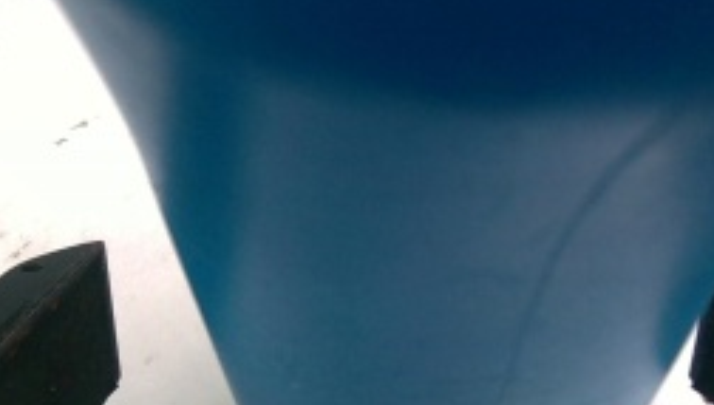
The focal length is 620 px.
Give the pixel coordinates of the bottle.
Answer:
[426,242]

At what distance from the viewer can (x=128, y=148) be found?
23.2cm

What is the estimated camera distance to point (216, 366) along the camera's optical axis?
0.174m

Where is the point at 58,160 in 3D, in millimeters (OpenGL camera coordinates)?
(-112, 16, -228)

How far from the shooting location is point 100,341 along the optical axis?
0.086m

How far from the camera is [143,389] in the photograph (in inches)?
6.70

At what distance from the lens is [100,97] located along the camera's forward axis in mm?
250

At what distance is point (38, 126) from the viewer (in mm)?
240

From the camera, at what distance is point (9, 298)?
7.3 centimetres

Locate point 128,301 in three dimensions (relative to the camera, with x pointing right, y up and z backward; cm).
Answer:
(-7.1, -3.1, -18.9)

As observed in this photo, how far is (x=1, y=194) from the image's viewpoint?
0.218m
